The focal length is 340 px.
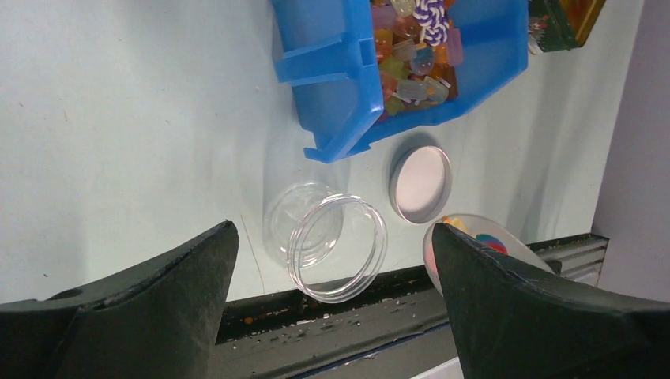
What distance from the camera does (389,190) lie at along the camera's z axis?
0.349 metres

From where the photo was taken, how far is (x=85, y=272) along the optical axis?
22.1cm

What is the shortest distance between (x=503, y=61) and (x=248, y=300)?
282mm

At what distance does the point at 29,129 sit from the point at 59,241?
6.9 centimetres

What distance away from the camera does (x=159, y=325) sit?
0.085 meters

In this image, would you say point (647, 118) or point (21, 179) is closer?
point (21, 179)

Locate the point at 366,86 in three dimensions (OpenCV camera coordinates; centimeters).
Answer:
(1.5, -5.4, 17.7)

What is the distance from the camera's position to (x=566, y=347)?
0.205 ft

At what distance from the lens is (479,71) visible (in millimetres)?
272

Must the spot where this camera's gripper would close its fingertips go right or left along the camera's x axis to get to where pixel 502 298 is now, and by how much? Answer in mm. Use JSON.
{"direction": "right", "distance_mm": 45}

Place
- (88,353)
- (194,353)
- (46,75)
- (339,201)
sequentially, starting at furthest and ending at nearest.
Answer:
1. (339,201)
2. (46,75)
3. (194,353)
4. (88,353)

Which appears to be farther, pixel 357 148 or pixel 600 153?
pixel 600 153

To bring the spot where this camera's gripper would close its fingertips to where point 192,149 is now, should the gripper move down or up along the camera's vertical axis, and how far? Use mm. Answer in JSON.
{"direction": "up", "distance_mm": 47}

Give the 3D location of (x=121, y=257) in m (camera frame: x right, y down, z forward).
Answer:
(-0.148, 0.046, 0.230)

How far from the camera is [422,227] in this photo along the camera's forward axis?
1.276 feet

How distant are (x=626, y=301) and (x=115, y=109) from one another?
255mm

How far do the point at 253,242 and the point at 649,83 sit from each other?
0.797m

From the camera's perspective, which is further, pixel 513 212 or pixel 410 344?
pixel 513 212

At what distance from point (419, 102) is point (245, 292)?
0.216 m

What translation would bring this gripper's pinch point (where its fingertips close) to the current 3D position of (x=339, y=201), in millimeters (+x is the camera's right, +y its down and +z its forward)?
(4, -8, 130)

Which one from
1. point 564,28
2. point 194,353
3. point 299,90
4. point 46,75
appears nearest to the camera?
point 194,353

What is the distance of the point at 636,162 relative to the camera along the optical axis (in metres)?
0.662

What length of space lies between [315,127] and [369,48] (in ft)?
0.301

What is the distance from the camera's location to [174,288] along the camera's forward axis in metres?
0.093

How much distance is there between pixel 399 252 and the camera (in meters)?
0.378

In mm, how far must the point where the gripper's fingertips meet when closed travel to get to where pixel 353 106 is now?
77

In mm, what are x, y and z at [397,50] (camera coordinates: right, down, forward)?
(47, -108, 262)
